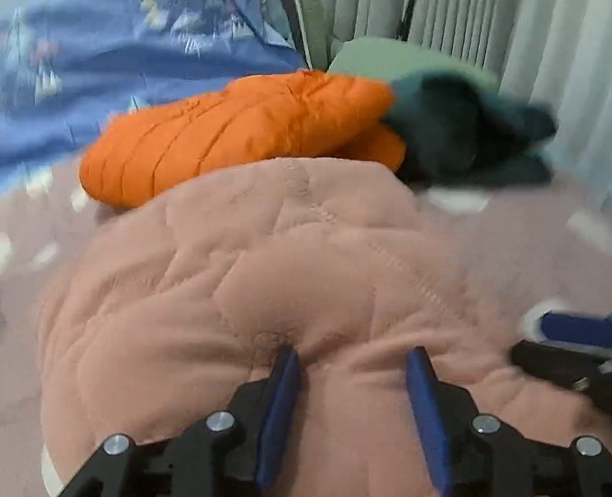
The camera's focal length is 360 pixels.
The dark green garment at (464, 132) is at a depth of 0.34 meters.
Measured point to point, the pink quilted garment at (291, 260) and the dark green garment at (464, 132) are 0.30 meters apart.
In the real scene, the spot at pixel (320, 246) and the folded orange puffer jacket at (246, 132) are separated by 0.16 meters, point to point.
